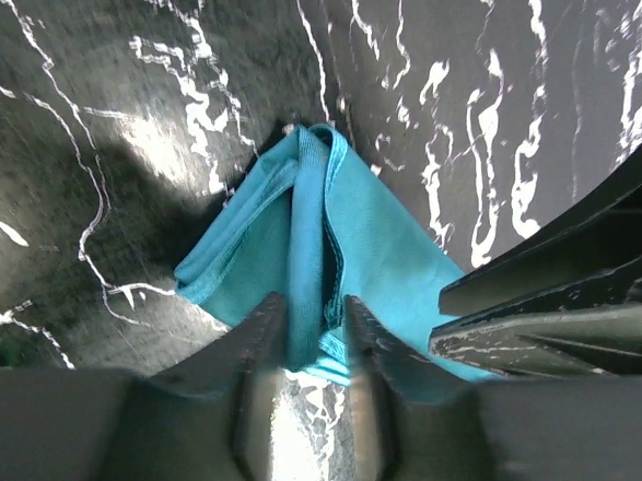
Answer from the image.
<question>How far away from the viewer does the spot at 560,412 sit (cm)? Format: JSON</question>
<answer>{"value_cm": 3.2}</answer>
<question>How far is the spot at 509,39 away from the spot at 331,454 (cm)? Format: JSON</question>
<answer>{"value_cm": 24.5}</answer>
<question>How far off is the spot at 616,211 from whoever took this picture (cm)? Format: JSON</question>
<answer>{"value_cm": 13.8}</answer>
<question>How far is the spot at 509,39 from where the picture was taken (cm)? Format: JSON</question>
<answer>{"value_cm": 22.3}</answer>
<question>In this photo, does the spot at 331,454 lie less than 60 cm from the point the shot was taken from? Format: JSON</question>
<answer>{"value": true}</answer>
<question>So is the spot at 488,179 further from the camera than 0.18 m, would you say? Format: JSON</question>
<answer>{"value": true}</answer>
